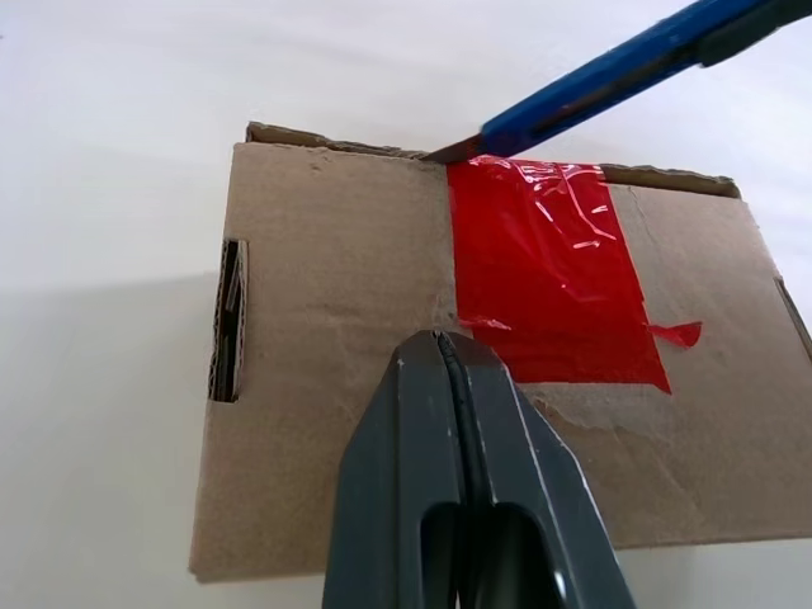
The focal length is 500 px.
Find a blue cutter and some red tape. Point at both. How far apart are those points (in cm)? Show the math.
Blue cutter: pixel (596, 76), depth ≈ 10.9 cm
Red tape: pixel (552, 272), depth ≈ 11.6 cm
Gap across the image ≈ 4.3 cm
Depth gap = 11.6 − 10.9 = 0.7 cm
Total distance = √(gap across the image² + depth gap²) = √(4.3² + 0.7²) = 4.4 cm
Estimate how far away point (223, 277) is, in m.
0.099
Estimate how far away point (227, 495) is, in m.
0.082
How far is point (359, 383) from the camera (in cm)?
9.4
